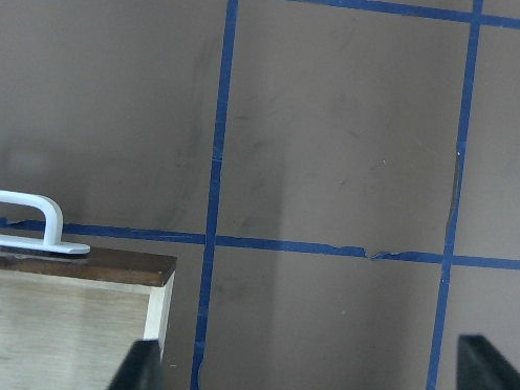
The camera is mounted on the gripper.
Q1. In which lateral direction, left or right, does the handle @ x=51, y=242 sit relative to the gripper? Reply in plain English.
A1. Pretty sure it's left.

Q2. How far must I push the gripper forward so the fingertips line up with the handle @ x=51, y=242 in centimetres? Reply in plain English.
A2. 15.6 cm more.

